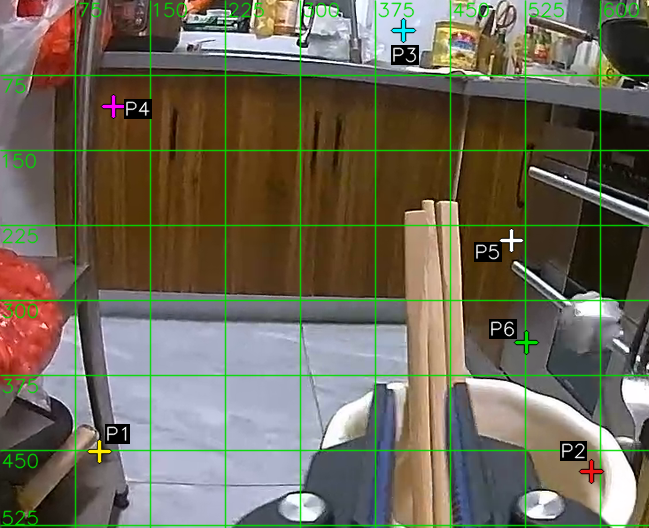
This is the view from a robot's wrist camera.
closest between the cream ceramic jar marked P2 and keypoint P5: the cream ceramic jar marked P2
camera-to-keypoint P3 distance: 6 ft
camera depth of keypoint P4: 5 ft
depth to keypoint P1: 3 ft
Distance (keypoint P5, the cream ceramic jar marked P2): 4 ft
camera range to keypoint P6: 4 ft
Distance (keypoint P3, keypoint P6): 4 ft
